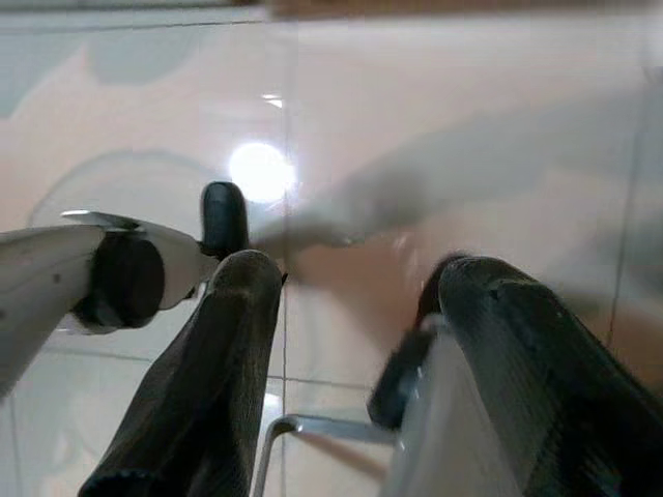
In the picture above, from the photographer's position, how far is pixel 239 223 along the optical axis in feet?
1.97

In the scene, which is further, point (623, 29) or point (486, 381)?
point (623, 29)

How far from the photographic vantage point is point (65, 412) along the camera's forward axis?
2.675ft

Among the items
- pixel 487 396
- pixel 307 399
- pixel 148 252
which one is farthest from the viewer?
pixel 307 399

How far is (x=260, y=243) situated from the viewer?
66.8 cm

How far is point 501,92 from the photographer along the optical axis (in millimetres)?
573

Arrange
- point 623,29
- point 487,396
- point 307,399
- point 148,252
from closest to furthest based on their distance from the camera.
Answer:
point 487,396 → point 148,252 → point 623,29 → point 307,399

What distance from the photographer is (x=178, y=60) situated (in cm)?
65.1

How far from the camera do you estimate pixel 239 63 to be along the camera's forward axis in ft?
2.08

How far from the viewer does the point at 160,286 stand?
36.9 centimetres

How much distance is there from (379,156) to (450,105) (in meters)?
0.12

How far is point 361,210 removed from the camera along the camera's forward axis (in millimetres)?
629

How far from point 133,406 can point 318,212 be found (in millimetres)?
587

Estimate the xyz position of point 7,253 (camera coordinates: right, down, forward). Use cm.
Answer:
(-19.9, 0.6, 25.6)

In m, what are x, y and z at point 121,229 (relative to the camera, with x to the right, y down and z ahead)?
(-0.180, -0.013, 0.357)

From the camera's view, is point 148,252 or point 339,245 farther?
point 339,245

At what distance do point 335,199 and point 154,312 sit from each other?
341 millimetres

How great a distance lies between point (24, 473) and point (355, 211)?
884 mm

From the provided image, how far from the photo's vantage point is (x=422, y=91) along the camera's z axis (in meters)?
0.59

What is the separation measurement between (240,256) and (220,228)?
51.0 cm

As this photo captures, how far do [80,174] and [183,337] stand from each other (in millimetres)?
784

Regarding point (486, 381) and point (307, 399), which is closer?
point (486, 381)

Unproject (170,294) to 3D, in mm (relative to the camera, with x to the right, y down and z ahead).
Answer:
(-151, 47, 391)
